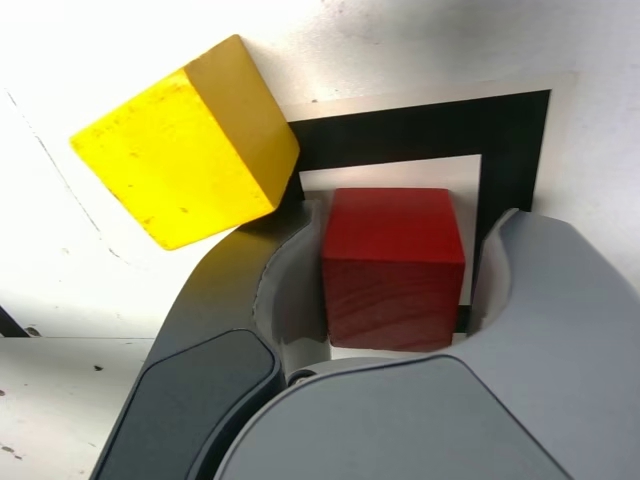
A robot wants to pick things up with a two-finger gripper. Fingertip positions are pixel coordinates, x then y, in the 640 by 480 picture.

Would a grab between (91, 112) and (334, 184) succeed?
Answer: Yes

